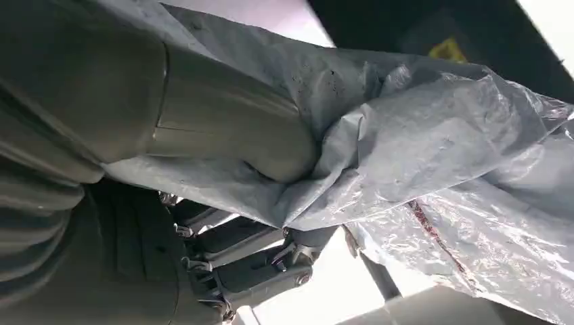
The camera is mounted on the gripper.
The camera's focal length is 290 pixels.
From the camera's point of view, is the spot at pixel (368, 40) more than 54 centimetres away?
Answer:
No.
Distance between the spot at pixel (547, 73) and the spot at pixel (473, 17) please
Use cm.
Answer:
It's about 7.7 centimetres.
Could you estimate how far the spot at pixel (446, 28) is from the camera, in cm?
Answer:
The depth is 26.9 centimetres.
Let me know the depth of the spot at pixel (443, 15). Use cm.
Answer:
About 27.0 centimetres.
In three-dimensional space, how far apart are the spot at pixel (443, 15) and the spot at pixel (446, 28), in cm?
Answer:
Around 1.2 centimetres.
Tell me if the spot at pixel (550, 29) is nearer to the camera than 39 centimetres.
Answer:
Yes.
